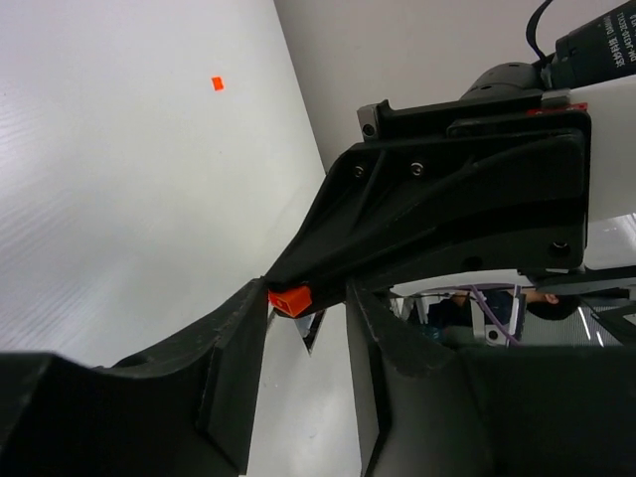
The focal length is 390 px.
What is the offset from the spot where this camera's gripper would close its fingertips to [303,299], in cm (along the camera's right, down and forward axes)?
(0.0, 0.5, 0.1)

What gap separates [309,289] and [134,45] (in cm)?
36.0

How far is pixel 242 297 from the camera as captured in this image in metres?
0.121

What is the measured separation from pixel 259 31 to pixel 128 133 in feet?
1.165

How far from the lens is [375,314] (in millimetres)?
103

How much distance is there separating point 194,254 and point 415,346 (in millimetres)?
390

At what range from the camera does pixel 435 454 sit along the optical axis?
0.046 metres

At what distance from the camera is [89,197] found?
32.4cm

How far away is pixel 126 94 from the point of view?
36.8 cm

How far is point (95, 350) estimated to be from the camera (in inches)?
12.49

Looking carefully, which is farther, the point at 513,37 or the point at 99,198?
the point at 513,37

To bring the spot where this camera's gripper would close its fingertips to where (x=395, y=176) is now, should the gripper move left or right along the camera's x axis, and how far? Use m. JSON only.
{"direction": "right", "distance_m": 0.040}

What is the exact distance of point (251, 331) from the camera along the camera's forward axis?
118 millimetres

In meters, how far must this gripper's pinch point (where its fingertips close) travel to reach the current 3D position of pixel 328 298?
0.012

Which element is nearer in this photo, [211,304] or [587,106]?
[587,106]

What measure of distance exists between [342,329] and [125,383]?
0.811m

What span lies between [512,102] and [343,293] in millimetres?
102

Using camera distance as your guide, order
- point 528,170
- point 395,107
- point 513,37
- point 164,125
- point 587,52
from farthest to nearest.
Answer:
point 395,107
point 513,37
point 164,125
point 587,52
point 528,170

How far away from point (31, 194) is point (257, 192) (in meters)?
0.317

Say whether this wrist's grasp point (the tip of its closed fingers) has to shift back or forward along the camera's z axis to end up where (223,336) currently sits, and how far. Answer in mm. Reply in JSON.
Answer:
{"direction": "back", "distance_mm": 60}

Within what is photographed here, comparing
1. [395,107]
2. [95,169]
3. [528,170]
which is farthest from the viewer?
[395,107]

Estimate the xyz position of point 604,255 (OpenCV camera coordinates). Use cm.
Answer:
(29.5, 1.8, 40.2)

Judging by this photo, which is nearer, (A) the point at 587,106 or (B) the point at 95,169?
(A) the point at 587,106

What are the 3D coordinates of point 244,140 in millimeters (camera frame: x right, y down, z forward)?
(-109, -140, 553)

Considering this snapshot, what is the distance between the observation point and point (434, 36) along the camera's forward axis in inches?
27.36

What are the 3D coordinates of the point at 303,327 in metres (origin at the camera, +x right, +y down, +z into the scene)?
(-0.031, 0.151, 0.665)

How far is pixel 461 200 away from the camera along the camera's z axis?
0.147 meters
